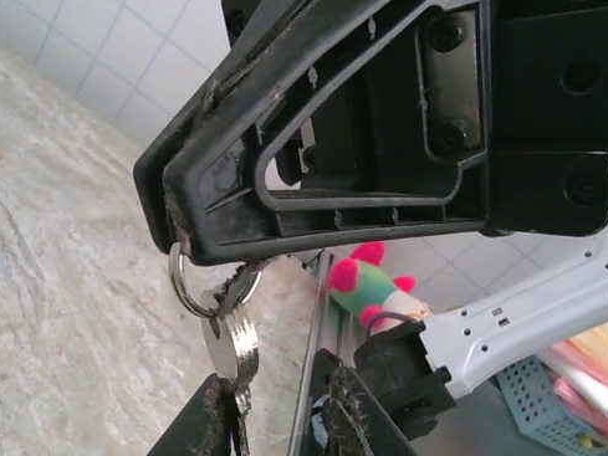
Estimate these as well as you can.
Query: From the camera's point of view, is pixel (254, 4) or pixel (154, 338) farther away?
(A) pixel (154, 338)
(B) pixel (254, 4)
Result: A
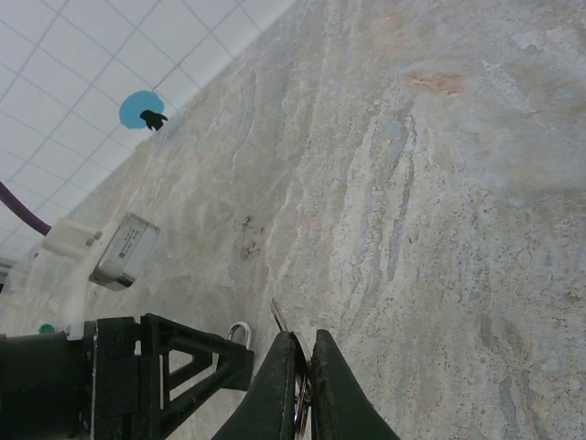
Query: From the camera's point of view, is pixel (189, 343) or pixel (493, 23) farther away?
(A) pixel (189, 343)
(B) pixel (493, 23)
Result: B
